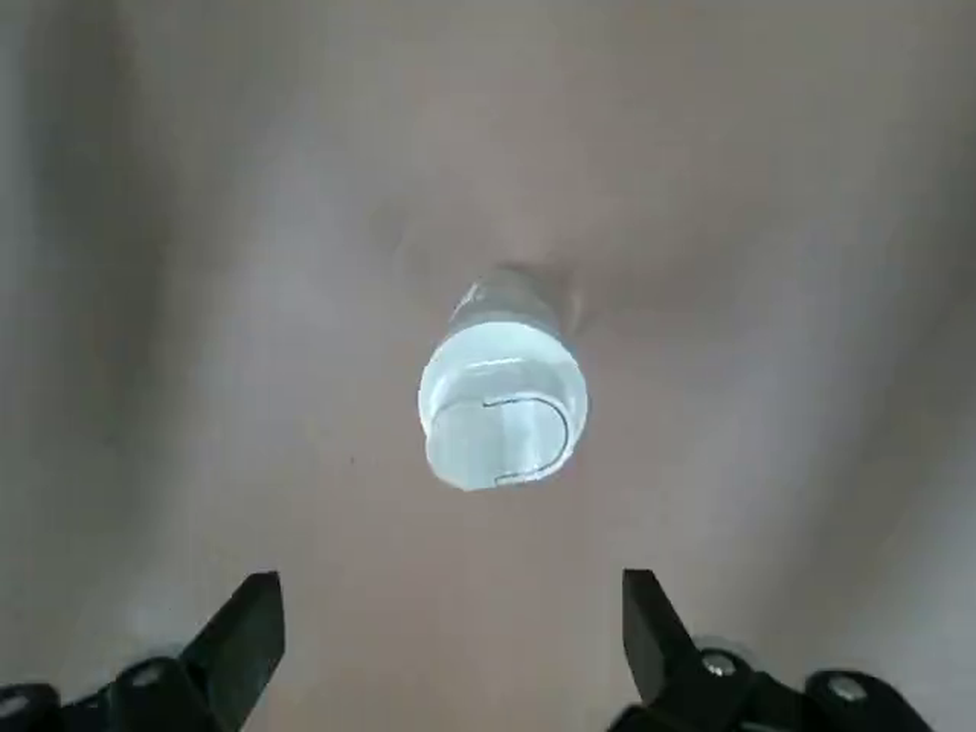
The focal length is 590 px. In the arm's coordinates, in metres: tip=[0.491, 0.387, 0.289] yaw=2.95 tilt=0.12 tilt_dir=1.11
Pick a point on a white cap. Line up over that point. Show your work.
White cap: at (500, 398)
Going straight down, the gripper lands at: (491, 353)
Error right in the picture ≈ 0.012 m
Error up in the picture ≈ 0.040 m, ignoring height (the point only appears below the landing spot because of the viewpoint)
Picture right, in the arm's axes = (cos(yaw), sin(yaw)) = (cos(2.95), sin(2.95)) = (-0.982, 0.190)
Picture up, in the arm's axes = (-sin(yaw), cos(yaw)) = (-0.190, -0.982)
Move = error right × picture right + error up × picture up = 0.012 × (-0.982, 0.190) + 0.040 × (-0.190, -0.982) = (-0.019, -0.037) m
Target = tip + move = (0.491, 0.387) + (-0.019, -0.037) = (0.472, 0.350) m
Distance to move = √((-0.019)² + (-0.037)²) = 0.042 m
Lined up before moving (within 0.02 m)? 0.042 ≥ 0.02, so no
